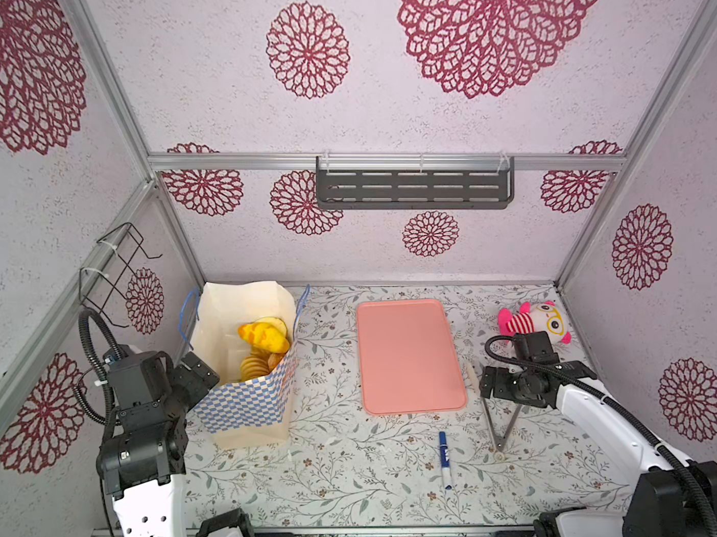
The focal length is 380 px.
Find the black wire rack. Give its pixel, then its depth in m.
(122, 247), 0.829 m
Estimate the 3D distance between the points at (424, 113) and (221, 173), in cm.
53.0
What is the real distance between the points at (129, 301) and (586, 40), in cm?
115.0
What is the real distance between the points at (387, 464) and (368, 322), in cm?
42.7
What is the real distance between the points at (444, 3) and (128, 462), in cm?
91.8
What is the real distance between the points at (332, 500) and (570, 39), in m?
1.079
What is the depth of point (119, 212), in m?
0.869
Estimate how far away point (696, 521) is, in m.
0.439
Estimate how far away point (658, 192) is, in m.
0.883
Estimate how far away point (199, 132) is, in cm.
90.7
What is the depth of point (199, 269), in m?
1.219
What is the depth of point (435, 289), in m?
1.236
